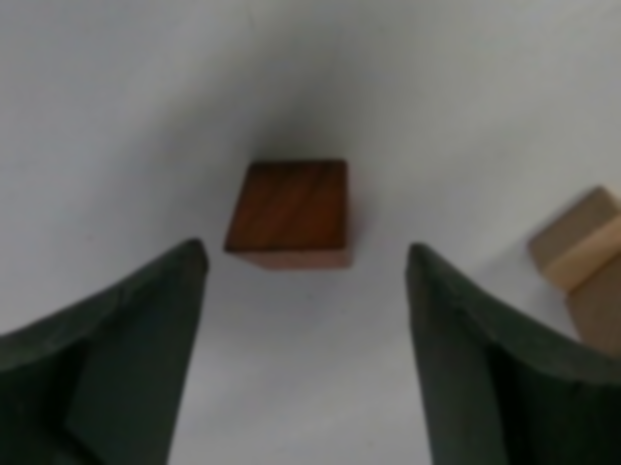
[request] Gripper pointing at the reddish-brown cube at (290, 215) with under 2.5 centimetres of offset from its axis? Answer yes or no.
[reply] yes
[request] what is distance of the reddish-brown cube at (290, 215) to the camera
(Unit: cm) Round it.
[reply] roughly 14 centimetres
